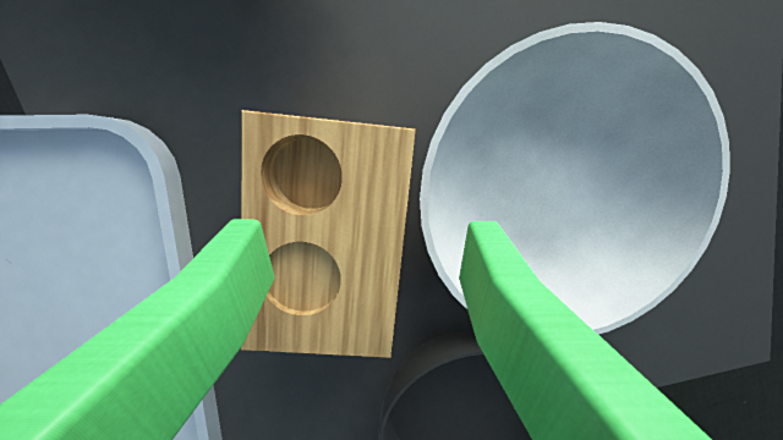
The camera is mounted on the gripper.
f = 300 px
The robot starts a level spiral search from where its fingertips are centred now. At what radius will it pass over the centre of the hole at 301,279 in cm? 3.0 cm
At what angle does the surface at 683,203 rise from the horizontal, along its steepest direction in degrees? 58°
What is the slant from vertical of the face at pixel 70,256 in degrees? 90°
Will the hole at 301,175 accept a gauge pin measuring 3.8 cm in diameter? Nope
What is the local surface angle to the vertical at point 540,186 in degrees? 90°
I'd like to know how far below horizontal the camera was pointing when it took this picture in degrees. 78°
